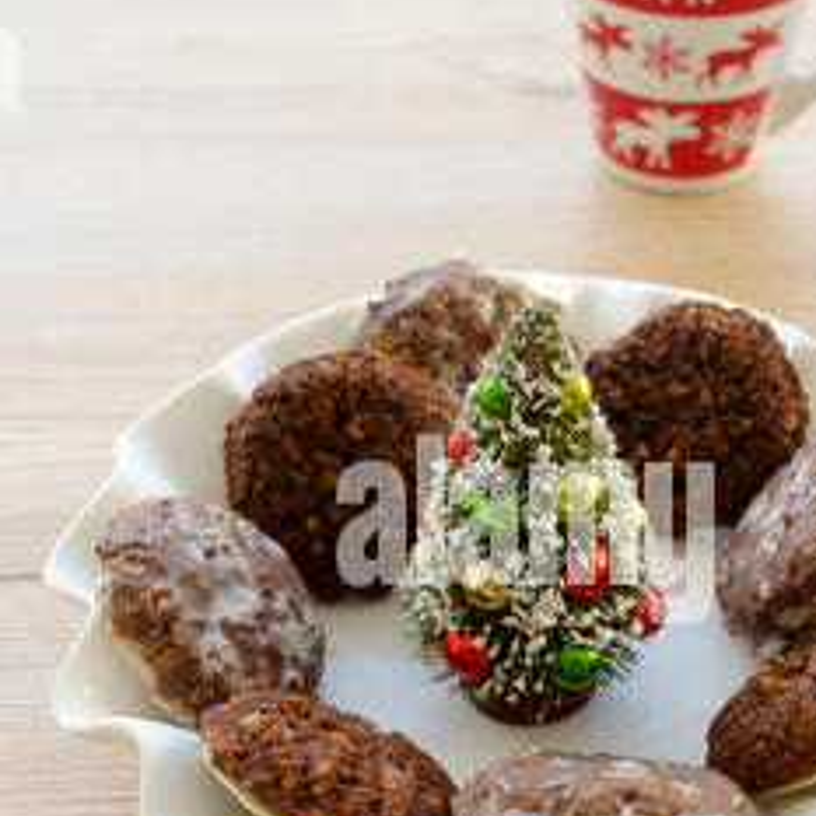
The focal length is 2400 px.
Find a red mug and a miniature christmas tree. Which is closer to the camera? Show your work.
Red mug: pixel (716, 12), depth ≈ 74.4 cm
Miniature christmas tree: pixel (530, 537), depth ≈ 56.3 cm
Depths: 56.3 < 74.4
Answer: miniature christmas tree
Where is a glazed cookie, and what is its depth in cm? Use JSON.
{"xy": [614, 814], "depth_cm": 50.9}
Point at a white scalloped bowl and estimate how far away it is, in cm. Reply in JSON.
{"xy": [614, 723], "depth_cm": 60.9}
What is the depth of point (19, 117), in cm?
86.9
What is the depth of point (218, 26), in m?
0.924
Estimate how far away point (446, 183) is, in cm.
84.2
